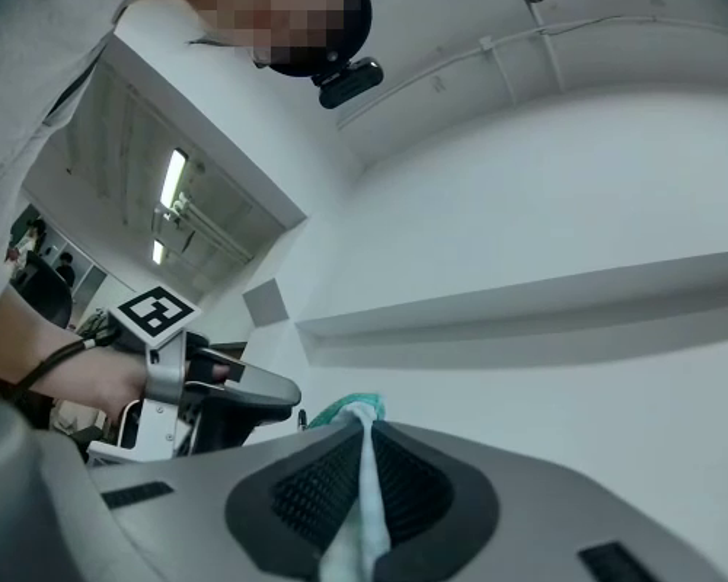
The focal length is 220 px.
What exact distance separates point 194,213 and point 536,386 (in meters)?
3.687

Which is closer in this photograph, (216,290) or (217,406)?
(217,406)

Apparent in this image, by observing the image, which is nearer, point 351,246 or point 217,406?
point 217,406

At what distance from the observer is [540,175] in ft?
2.052

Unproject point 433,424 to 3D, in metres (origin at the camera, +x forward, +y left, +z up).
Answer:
(0.523, -0.189, -0.362)

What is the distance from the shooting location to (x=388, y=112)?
1530mm

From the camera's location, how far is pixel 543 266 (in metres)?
0.442

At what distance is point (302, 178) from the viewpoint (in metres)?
1.368

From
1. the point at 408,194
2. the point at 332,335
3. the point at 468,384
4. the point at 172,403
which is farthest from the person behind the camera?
the point at 408,194

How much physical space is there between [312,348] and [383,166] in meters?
1.530

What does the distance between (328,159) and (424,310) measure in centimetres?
153.4

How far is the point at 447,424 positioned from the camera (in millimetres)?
501

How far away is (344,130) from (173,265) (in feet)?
15.276

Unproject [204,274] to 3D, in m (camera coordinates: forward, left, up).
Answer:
(4.131, 3.372, 0.411)

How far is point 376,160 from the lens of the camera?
6.221 feet

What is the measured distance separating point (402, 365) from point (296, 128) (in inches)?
66.58

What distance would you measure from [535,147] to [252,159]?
4.624 ft

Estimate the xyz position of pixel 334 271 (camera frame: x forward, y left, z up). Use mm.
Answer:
(1062, 144, 96)

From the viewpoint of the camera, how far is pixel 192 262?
3.871 meters

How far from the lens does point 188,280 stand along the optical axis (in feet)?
14.583

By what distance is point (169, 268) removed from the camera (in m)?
4.107

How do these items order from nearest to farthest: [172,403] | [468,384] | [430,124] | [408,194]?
[172,403]
[468,384]
[408,194]
[430,124]
